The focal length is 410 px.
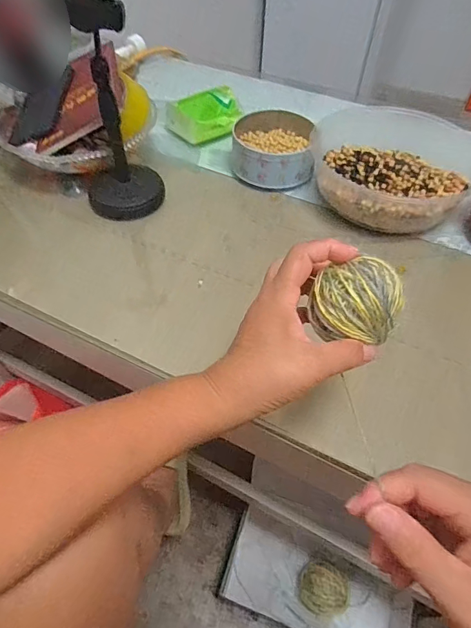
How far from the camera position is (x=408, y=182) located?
591mm

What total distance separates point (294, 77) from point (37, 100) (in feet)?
4.45

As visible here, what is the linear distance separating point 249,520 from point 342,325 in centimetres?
65.2

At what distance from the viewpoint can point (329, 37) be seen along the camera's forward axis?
5.136 feet

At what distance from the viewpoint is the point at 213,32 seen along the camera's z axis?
160.8cm

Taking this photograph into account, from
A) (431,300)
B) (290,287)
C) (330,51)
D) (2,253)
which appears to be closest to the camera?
(290,287)

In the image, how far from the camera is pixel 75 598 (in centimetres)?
28.3

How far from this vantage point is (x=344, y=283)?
0.28 meters

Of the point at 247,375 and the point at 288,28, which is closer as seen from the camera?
the point at 247,375

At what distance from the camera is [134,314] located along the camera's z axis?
2.349 feet

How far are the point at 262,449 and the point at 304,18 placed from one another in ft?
5.24

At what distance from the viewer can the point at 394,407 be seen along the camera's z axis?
0.42 m

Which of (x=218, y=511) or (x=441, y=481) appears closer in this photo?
(x=441, y=481)

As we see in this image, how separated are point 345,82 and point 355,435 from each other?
1652 millimetres

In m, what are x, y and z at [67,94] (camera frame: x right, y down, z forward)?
(-0.244, -0.319, 0.594)

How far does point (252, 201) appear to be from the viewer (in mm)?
606

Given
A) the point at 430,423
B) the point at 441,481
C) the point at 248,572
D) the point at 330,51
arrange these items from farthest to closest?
the point at 330,51 > the point at 248,572 > the point at 430,423 > the point at 441,481

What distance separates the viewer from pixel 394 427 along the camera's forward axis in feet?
1.34

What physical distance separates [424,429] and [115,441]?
0.31 meters

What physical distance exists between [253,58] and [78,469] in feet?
6.12

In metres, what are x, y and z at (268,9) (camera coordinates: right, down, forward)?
(0.127, -1.169, 1.567)

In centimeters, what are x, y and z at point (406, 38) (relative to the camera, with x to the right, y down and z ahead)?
(77.2, -124.3, 184.1)

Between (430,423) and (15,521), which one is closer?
(15,521)
